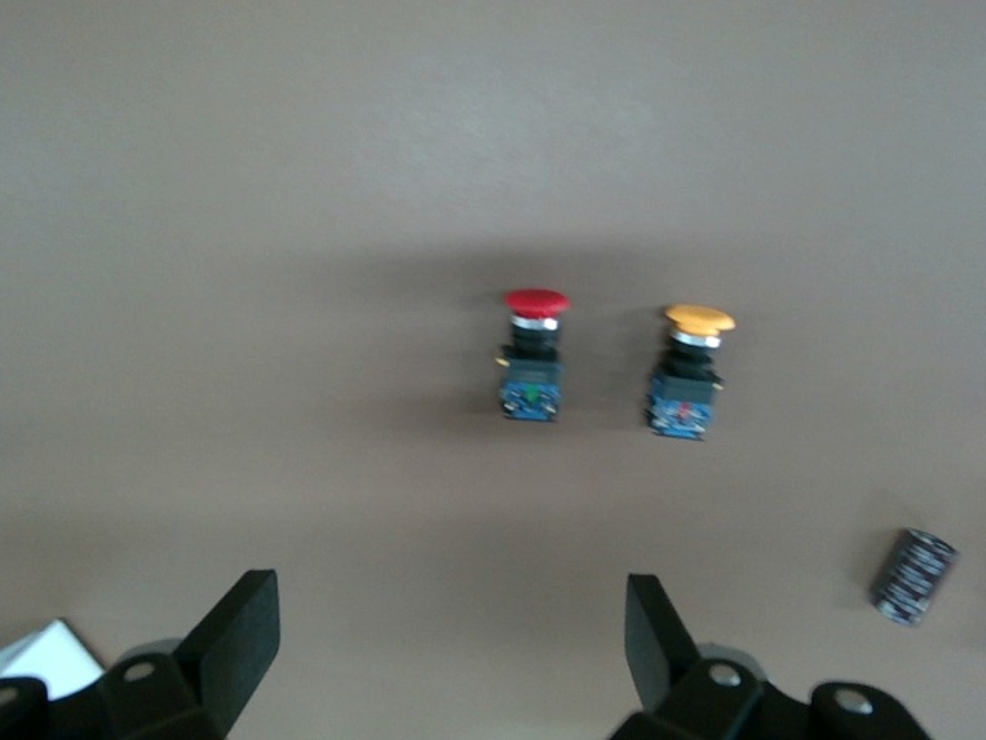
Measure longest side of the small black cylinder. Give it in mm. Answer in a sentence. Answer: The object referred to as the small black cylinder is roughly 66 millimeters long.
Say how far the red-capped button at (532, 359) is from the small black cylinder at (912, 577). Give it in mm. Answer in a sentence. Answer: Taking depth into account, the red-capped button and the small black cylinder are 309 millimeters apart.
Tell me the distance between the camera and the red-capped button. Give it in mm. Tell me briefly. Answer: The scene depth at the red-capped button is 362 millimeters.
